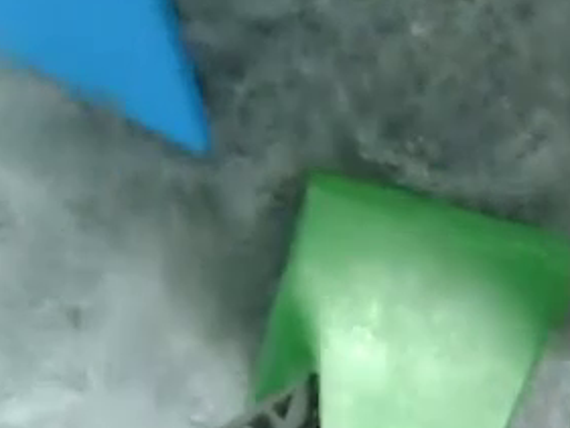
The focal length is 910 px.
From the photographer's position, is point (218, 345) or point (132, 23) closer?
point (132, 23)

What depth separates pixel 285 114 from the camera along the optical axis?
0.120m

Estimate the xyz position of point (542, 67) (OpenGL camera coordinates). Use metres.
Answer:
(0.033, 0.019, -0.115)

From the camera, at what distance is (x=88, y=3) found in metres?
0.111

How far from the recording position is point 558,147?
0.390 ft

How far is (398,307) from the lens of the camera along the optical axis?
0.120 meters

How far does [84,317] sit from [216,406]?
2.3cm

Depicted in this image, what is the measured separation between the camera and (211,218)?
0.127 m

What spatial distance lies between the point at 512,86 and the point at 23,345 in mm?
78

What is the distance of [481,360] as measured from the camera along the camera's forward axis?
122mm

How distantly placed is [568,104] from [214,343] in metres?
0.061

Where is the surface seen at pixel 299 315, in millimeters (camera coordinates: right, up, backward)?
(2, -13, -122)

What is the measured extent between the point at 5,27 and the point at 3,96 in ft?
0.040

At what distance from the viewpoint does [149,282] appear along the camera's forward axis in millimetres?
132

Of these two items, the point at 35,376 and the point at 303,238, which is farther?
the point at 35,376

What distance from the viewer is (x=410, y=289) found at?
11.9cm

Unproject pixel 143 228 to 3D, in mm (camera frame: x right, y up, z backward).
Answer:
(-19, -2, -129)

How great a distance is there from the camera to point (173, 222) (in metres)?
0.128

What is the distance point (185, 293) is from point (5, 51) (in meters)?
0.040
